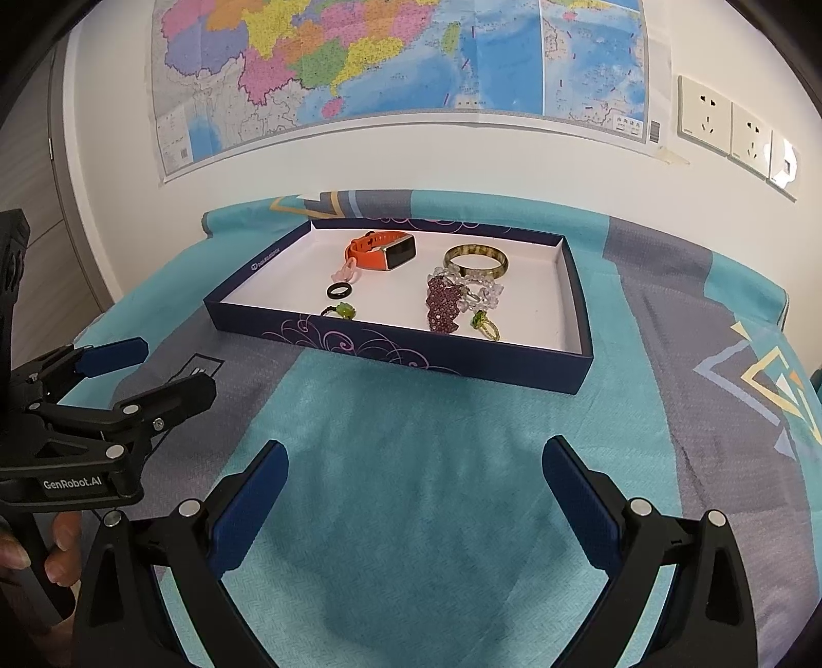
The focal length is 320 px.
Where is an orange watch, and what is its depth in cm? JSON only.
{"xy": [380, 251], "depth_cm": 27.6}
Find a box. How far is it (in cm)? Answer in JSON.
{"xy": [275, 298], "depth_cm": 27.1}
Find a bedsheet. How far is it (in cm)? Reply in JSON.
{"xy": [415, 539], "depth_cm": 12.1}
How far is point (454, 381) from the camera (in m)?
0.189
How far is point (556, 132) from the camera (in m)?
0.275
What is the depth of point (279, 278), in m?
0.298
